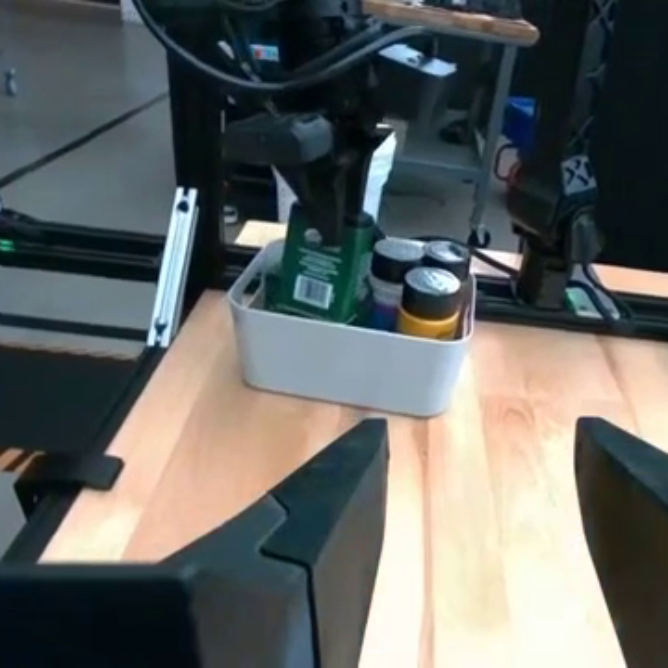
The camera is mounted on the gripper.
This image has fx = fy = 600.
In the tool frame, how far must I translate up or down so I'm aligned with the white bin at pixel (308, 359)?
126 mm down
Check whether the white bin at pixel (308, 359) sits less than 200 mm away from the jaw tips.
No
